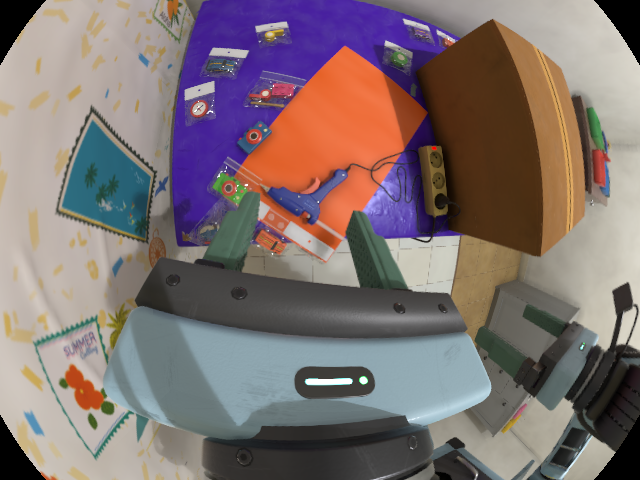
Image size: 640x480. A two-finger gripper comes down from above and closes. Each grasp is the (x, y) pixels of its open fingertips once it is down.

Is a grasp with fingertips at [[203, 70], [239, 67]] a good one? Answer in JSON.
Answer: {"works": true}

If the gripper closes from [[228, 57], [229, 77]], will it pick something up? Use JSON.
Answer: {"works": true}

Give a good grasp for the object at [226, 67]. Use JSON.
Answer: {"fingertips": [[220, 77], [225, 57]]}

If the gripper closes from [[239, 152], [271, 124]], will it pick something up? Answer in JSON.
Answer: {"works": true}

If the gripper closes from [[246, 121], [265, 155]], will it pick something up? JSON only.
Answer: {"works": false, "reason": "slips"}

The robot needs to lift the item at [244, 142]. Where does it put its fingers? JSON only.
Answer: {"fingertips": [[239, 154], [270, 122]]}

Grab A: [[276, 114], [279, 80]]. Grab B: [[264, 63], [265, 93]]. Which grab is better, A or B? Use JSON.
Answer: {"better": "A", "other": "finger_hits_object"}

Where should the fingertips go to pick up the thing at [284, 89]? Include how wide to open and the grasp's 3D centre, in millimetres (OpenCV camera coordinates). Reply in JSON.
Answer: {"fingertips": [[275, 81], [276, 114]], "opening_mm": 75, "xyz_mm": [-83, -271, 351]}

